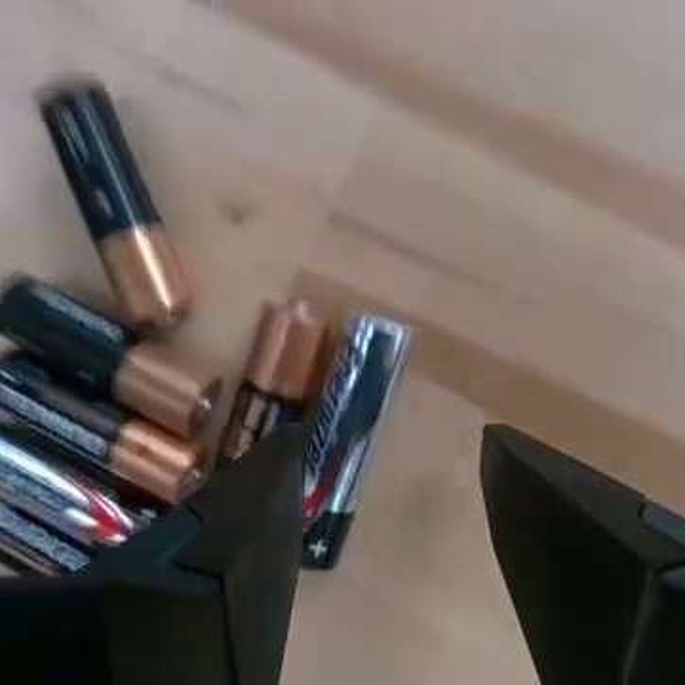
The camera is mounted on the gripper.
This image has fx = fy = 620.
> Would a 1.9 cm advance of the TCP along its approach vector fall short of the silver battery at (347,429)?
nope
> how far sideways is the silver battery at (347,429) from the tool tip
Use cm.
0.9 cm to the left
